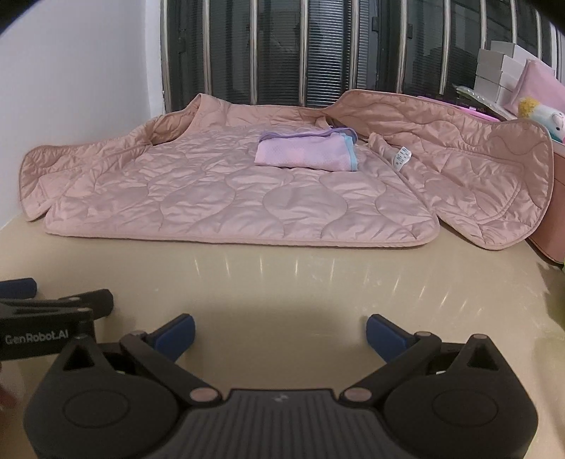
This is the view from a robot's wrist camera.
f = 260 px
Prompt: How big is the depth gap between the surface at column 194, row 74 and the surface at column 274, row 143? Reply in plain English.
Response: About 26.0 cm.

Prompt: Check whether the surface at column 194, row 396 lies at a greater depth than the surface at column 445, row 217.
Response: no

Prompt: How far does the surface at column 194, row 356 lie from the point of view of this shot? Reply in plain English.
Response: Maybe 13.7 cm.

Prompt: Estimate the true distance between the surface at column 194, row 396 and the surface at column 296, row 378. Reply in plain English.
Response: Best guess: 8.5 cm.

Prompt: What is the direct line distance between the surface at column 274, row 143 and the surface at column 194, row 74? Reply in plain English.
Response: 51.7 cm

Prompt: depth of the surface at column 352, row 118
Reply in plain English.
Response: Depth: 49.8 cm.

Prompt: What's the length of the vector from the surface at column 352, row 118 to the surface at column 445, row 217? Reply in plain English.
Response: ~35.9 cm

